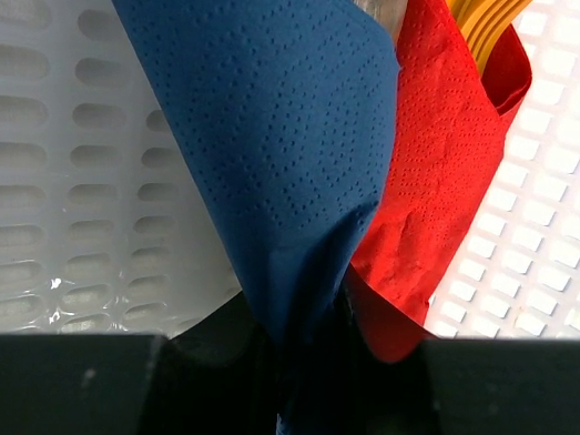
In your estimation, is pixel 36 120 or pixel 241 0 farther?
pixel 36 120

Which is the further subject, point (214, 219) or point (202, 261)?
point (202, 261)

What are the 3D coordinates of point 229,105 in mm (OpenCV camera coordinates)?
(-10, -19, 74)

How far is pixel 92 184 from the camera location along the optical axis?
4.04 inches

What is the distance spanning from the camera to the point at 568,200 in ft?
0.491

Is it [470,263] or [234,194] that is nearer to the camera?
[234,194]

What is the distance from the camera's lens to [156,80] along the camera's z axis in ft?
0.243

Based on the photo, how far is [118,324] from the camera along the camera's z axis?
0.124 m

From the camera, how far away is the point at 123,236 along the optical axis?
11.3 centimetres

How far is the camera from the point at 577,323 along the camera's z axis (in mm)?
157

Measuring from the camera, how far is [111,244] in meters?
0.112

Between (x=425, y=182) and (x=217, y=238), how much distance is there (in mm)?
68

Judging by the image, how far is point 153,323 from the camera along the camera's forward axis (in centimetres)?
13.0

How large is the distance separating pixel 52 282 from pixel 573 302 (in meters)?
0.171

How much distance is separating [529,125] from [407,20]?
6.9 centimetres

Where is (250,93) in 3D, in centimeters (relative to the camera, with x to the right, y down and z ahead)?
(-0.7, -2.1, 7.3)

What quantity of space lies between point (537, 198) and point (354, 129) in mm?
107

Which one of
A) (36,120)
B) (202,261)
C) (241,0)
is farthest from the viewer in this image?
(202,261)

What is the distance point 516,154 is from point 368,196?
9.5cm

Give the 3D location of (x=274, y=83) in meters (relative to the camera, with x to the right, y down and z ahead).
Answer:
(-0.003, -0.023, 0.074)

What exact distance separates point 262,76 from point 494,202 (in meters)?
0.125

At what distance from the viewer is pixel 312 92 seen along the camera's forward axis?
3.01 inches

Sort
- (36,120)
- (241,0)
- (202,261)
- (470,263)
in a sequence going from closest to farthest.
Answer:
1. (241,0)
2. (36,120)
3. (202,261)
4. (470,263)
